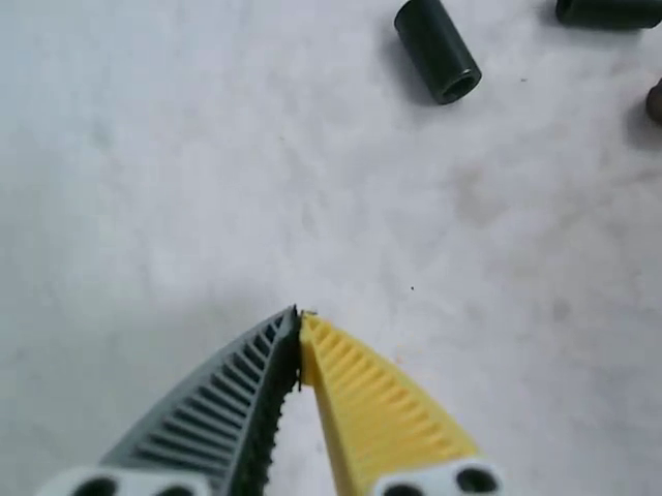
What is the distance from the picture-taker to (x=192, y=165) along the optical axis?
0.16 m

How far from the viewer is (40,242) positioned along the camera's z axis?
15.6 centimetres

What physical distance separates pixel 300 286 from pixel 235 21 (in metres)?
0.10

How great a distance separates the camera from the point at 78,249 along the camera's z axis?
0.16 metres

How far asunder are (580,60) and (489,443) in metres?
0.14

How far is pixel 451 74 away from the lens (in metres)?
0.15

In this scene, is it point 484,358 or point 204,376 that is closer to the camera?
point 204,376

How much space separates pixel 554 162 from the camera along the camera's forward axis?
0.16 meters

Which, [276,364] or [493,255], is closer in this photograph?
[276,364]

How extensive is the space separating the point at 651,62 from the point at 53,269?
0.731 feet

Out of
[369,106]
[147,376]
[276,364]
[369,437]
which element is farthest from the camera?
[369,106]

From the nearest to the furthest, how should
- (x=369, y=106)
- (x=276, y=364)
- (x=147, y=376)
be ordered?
(x=276, y=364), (x=147, y=376), (x=369, y=106)

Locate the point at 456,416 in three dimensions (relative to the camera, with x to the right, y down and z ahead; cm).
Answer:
(3.8, 5.2, 14.3)

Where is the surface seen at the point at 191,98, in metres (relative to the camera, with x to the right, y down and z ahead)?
(-0.051, -0.054, 0.169)

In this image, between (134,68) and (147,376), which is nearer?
(147,376)

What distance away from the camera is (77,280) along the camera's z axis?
0.15m

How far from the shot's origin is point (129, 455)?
79 millimetres

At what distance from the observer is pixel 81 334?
149 mm

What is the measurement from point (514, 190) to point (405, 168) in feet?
0.12

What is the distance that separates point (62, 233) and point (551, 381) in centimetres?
16.6

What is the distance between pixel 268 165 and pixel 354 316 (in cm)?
6.0

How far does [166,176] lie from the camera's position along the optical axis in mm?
162

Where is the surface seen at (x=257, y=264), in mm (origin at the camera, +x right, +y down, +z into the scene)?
(-25, 5, 154)
